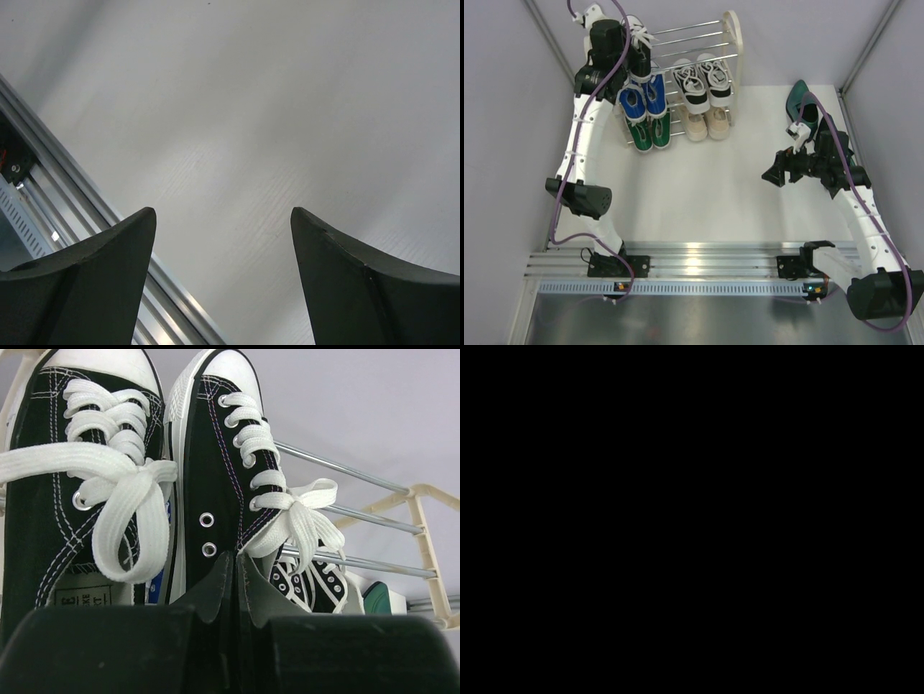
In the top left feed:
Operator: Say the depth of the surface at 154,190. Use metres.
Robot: 0.386 m
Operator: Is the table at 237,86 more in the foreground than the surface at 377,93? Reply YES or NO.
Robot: NO
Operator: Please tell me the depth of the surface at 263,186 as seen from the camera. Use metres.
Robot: 0.332 m
